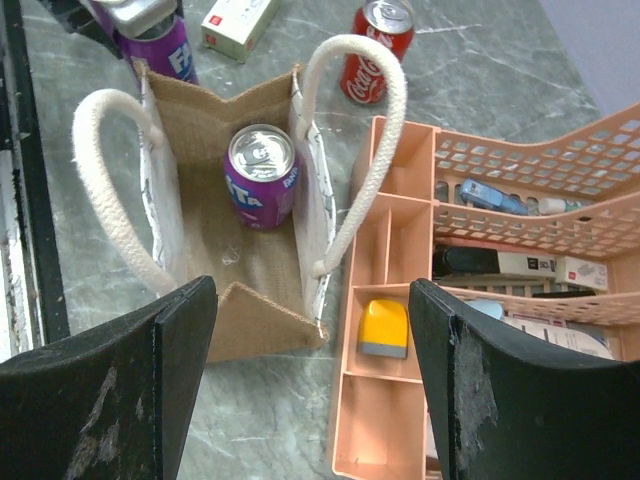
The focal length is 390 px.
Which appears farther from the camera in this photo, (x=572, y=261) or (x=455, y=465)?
(x=572, y=261)

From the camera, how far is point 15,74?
44.0cm

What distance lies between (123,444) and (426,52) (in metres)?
0.571

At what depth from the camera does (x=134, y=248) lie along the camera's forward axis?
0.172 metres

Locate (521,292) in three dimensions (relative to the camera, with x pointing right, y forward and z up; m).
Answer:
(0.221, 0.446, -0.063)

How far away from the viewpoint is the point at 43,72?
1.444 ft

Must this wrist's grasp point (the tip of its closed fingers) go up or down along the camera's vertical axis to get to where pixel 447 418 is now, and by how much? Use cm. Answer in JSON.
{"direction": "down", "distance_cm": 3.2}

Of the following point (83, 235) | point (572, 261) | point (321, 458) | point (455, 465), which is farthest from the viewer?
point (572, 261)

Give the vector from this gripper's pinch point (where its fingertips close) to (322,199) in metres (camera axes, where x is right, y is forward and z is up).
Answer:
(-0.001, 0.156, 0.046)

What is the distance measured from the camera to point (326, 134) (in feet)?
1.550

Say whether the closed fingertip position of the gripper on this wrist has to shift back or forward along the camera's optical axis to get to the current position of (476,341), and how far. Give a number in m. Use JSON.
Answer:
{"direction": "back", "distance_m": 0.062}

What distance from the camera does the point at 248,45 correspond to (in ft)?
1.536

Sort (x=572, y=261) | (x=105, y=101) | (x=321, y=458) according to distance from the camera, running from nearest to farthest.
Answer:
1. (x=105, y=101)
2. (x=321, y=458)
3. (x=572, y=261)

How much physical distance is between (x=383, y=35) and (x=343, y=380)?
0.345 metres

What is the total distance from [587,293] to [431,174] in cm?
23.7

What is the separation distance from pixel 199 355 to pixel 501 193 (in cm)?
43.1

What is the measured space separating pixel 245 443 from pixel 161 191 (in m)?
0.240

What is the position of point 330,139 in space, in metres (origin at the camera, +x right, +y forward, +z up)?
(0.003, 0.471, 0.117)

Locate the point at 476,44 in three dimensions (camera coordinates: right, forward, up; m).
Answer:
(0.211, 0.553, 0.273)

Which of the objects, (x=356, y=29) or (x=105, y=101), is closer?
(x=105, y=101)

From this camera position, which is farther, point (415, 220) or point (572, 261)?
point (572, 261)

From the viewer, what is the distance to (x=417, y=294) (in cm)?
13.9

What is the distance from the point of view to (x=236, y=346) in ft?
1.135

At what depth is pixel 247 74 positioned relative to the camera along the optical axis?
481 millimetres

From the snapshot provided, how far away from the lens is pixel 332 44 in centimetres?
22.5

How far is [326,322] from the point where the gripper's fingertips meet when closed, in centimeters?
26.7

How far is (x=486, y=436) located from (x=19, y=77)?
569mm
